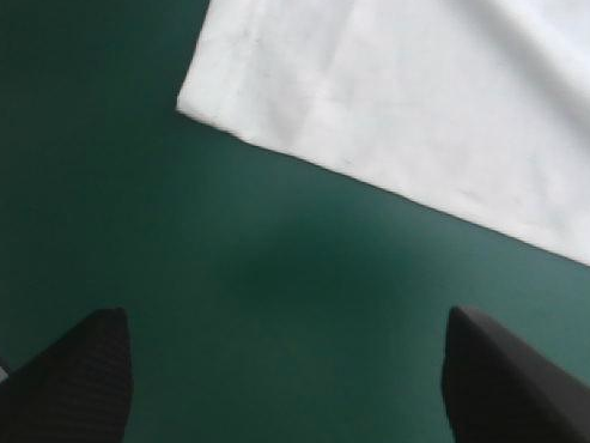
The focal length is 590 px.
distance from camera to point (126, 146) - 232 mm
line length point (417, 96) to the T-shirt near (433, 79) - 9 mm
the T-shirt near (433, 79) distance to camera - 228 mm
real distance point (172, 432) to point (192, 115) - 126 mm
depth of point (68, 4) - 230 mm
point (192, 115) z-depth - 228 mm
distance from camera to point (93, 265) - 235 mm
